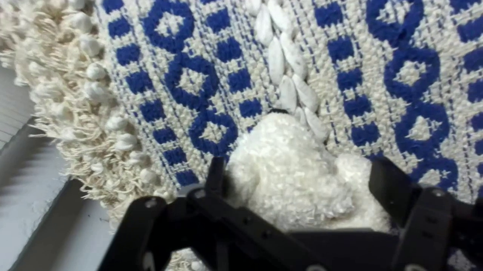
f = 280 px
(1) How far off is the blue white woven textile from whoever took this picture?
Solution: Around 184 mm.
